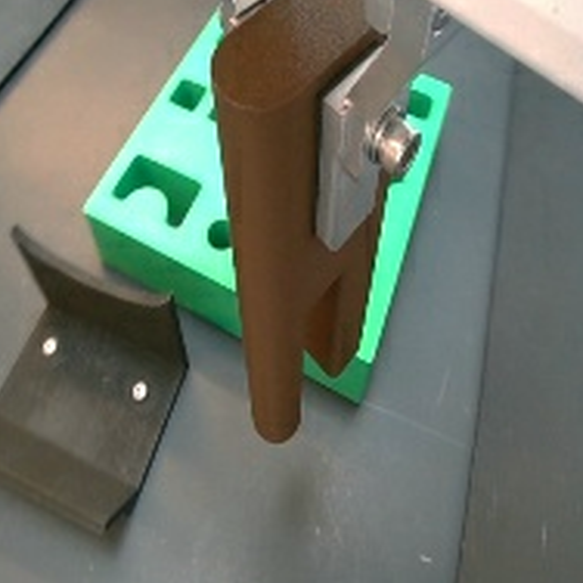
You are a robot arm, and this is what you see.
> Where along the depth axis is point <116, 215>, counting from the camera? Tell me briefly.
The depth of point <116, 215> is 35.7 cm.
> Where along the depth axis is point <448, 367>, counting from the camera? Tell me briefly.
The depth of point <448, 367> is 37.3 cm.
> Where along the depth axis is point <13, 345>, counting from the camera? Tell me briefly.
The depth of point <13, 345> is 36.6 cm.
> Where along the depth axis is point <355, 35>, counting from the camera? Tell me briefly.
The depth of point <355, 35> is 11.6 cm.
